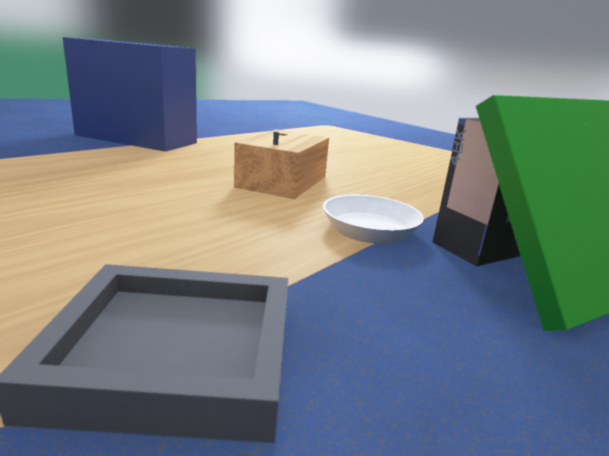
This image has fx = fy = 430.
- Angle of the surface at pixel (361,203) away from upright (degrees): 33
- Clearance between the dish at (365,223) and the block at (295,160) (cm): 4.0
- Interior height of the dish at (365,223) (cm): 1.1
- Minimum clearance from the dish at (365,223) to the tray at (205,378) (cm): 8.7
